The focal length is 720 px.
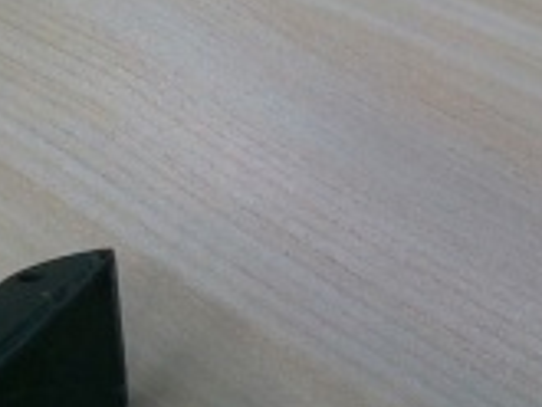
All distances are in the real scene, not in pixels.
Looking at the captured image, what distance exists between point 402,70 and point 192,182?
0.138ft

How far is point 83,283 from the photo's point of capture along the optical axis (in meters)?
0.075

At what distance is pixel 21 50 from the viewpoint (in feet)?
0.460

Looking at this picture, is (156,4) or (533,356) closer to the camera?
(533,356)

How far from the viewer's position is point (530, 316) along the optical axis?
10.2cm

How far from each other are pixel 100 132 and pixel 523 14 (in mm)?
80

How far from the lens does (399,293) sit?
0.107m

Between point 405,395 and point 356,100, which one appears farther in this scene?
point 356,100

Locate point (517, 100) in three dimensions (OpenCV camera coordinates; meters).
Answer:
(0.043, -0.018, 0.121)

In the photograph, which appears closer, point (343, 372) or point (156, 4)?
point (343, 372)

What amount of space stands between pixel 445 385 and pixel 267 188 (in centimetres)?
4.3

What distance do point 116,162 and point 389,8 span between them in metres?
0.057

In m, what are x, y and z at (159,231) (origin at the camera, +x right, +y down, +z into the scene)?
(-0.017, 0.005, 0.118)

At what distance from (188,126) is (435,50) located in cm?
4.6

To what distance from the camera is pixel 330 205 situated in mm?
116

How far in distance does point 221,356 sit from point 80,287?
0.037 metres

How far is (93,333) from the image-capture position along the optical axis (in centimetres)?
7.7

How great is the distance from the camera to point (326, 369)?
103 millimetres

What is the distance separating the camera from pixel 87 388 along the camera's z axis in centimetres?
7.6

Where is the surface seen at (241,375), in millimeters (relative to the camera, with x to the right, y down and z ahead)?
(-4, 25, 105)

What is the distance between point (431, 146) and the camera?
4.67 inches
